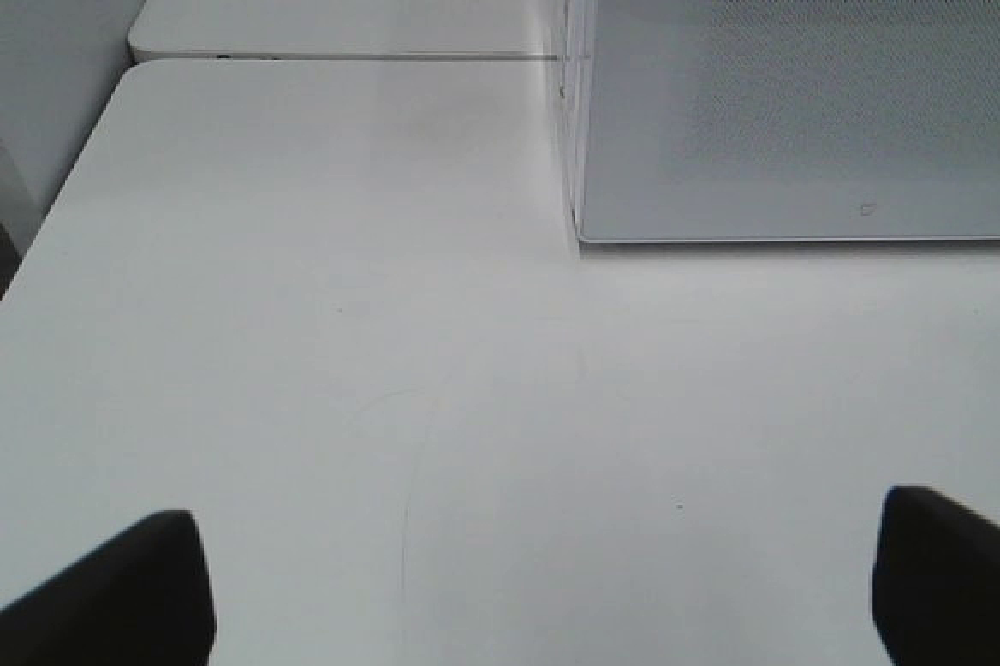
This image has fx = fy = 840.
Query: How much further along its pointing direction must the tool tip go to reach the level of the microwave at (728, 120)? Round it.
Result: 38cm.
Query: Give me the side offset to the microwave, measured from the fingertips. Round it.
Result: Right 11cm.
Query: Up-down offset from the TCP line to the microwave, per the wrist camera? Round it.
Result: Up 4cm.
